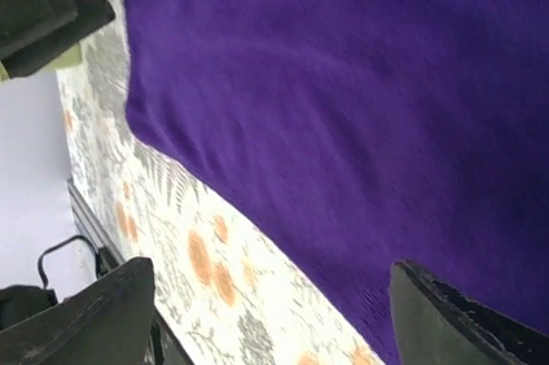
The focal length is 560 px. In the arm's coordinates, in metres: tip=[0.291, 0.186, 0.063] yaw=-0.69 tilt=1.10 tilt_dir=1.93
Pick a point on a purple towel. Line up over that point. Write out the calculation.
Purple towel: at (449, 62)
Spot straight below the gripper: (437, 213)
Error right in the image ≈ -0.002 m
Error up in the image ≈ 0.046 m
Image right, in the arm's axes = (cos(yaw), sin(yaw)) = (cos(-0.69), sin(-0.69)) = (0.771, -0.637)
Image up, in the arm's axes = (-sin(yaw), cos(yaw)) = (0.637, 0.771)
Move = error right * image right + error up * image up = -0.002 * (0.771, -0.637) + 0.046 * (0.637, 0.771) = (0.028, 0.037) m
Goal = tip + move = (0.291, 0.186) + (0.028, 0.037) = (0.319, 0.223) m
Length of the move = sqrt(0.028^2 + 0.037^2) = 0.046 m
Lined up to begin with (within 0.02 m)? 0.046 >= 0.02, so no
